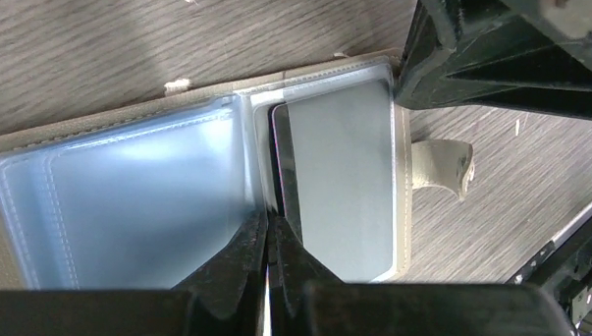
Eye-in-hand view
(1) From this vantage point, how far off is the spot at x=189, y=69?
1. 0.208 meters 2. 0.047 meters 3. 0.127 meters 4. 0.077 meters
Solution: 3. 0.127 meters
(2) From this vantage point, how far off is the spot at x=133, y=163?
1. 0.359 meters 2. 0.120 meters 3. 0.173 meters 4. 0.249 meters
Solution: 2. 0.120 meters
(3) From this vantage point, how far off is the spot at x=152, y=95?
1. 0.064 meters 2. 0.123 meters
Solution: 2. 0.123 meters
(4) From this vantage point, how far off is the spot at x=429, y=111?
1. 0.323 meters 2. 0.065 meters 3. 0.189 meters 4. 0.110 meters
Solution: 3. 0.189 meters
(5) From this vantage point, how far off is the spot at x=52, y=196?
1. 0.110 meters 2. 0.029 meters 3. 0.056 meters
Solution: 1. 0.110 meters
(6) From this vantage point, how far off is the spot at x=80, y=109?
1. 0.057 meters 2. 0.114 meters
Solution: 2. 0.114 meters
